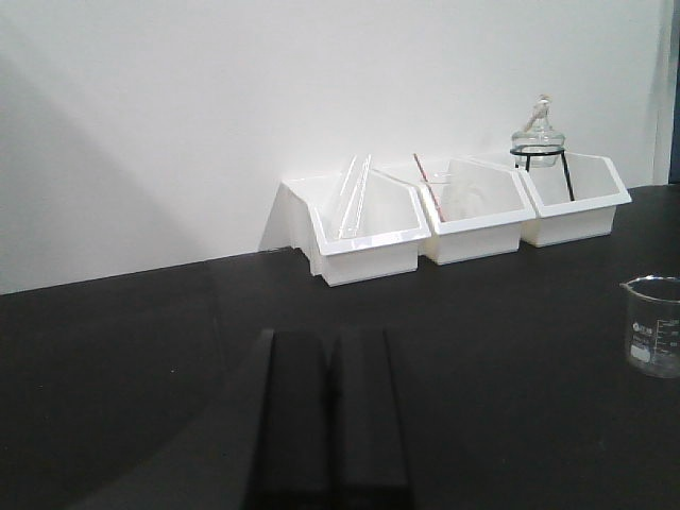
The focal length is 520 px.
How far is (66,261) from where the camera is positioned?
790mm

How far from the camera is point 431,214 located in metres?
0.706

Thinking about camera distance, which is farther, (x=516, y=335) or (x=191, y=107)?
(x=191, y=107)

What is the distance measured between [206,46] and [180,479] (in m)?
0.781

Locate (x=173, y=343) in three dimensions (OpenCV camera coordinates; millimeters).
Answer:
(-169, 123, 577)

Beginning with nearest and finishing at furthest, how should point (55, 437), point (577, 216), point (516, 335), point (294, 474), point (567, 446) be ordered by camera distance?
point (294, 474) < point (567, 446) < point (55, 437) < point (516, 335) < point (577, 216)

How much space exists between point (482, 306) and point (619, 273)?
7.65 inches

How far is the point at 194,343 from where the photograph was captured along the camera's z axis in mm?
573

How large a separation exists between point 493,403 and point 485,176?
1.497 feet

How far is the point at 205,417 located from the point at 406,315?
1.719ft

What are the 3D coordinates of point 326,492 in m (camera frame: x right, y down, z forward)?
(0.000, 0.036, 0.073)

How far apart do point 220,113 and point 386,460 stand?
773 mm

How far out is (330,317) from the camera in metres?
0.605

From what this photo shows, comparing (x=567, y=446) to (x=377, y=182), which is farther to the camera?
(x=377, y=182)

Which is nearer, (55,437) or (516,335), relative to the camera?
(55,437)

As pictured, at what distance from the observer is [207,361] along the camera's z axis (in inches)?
21.02

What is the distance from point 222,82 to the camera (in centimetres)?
78.8

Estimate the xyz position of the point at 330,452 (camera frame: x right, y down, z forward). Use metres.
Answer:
(0.000, 0.033, 0.079)

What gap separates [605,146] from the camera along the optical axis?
1009 mm

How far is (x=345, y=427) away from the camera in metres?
0.083

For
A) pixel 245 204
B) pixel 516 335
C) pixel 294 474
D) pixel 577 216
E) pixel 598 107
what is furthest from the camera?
pixel 598 107

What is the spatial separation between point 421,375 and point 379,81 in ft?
1.749

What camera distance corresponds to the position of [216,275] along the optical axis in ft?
2.519
